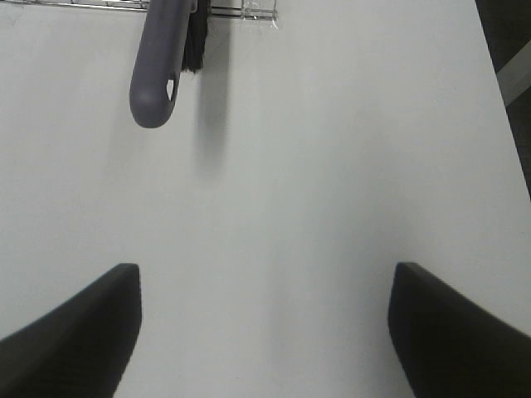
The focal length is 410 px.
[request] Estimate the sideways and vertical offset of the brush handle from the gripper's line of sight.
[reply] Left 66 mm; up 57 mm.
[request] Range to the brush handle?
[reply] ~281 mm.
